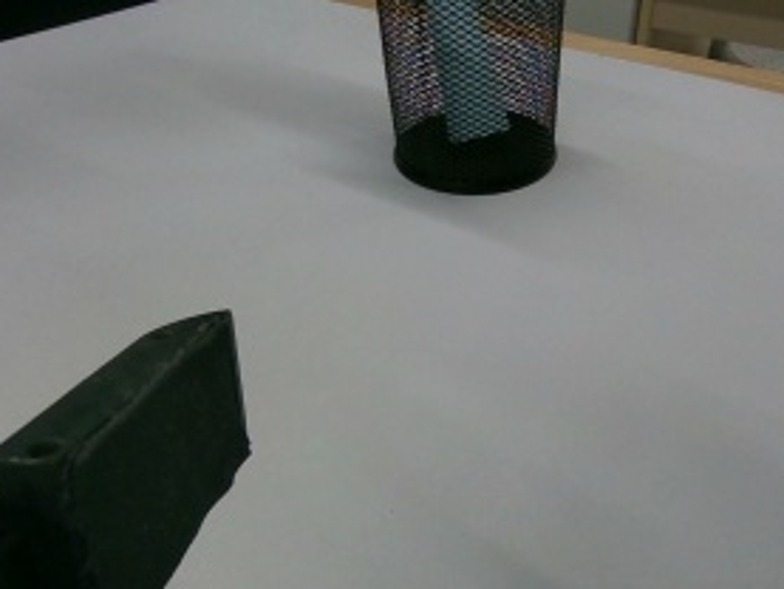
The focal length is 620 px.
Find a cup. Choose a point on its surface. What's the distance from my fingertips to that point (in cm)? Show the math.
Where the fingertips would meet: pixel (520, 329), depth ~ 11.2 cm
Cup: pixel (474, 66), depth ~ 25.2 cm
Ahead = object depth - fingertip depth = 25.2 - 11.2 = 14.0 cm
Right of the fingertips ~ -0.8 cm
Down from the fingertips ~ -10.0 cm
Straight-line distance = sqrt(ahead**2 + right**2 + down**2) = sqrt(14.0**2 + (-0.8)**2 + (-10.0)**2) = 17.2 cm
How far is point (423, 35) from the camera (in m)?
0.248
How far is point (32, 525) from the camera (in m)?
0.057
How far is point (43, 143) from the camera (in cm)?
34.1
